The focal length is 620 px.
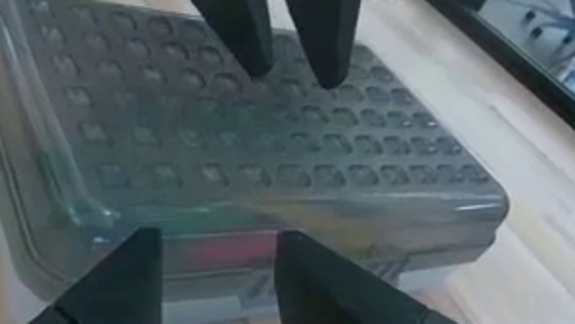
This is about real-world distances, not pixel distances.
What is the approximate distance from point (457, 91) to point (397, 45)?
6.3cm

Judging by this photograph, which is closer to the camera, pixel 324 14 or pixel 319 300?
pixel 319 300

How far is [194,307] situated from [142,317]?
12.8 cm

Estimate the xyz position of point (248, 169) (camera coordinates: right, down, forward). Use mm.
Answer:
(-13, 2, 198)

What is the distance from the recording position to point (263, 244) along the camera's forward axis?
192 millimetres

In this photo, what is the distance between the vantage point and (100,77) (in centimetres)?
19.3

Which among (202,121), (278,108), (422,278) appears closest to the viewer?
(202,121)

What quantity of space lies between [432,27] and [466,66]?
0.218 feet

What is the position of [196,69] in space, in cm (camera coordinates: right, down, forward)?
(-3.4, -3.4, 22.7)

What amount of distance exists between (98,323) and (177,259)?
0.105 meters

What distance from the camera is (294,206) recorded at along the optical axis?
19.9 centimetres

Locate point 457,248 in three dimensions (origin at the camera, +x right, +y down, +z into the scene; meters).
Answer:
(0.066, 0.034, 0.268)

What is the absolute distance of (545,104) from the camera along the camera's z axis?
0.635m

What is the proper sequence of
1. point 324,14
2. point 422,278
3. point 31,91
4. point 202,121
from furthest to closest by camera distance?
point 422,278 → point 324,14 → point 202,121 → point 31,91

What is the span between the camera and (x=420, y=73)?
0.539 meters

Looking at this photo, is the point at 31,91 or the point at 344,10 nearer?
the point at 31,91

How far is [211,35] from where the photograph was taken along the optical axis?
0.826 feet

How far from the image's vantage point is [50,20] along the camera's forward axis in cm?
20.3

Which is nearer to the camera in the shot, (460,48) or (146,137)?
(146,137)

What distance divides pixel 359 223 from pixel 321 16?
9.3 cm

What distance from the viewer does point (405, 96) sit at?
0.296 meters

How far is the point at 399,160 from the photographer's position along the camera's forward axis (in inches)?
9.84

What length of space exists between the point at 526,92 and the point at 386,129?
0.417 m
